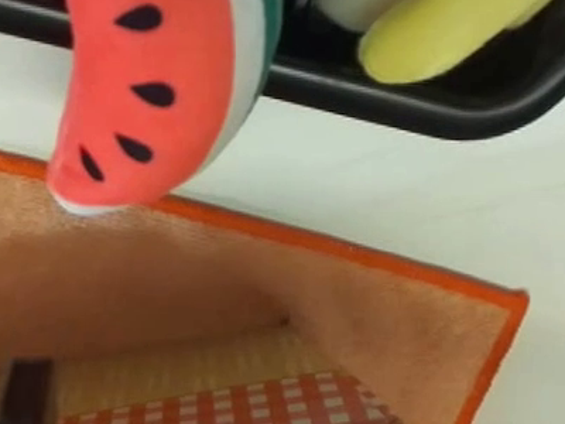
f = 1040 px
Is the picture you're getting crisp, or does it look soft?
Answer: It looks rather soft, with little fine detail and some blur, especially near the bottom left.
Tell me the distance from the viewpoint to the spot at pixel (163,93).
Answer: 8.7 in
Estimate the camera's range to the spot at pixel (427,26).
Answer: 11.3 in
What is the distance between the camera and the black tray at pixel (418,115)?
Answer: 13.0 in
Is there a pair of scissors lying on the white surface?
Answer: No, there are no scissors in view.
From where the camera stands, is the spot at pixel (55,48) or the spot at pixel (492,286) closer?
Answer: the spot at pixel (55,48)
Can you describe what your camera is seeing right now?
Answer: I see a watermelon-slice toy with black seeds near the top left, close to the edge of a black tray that holds a yellow object and something whitish. Below is a tan fabric-like item with an orange border, with a red and white checkered pattern showing at the bottom. The surface around them is pale.
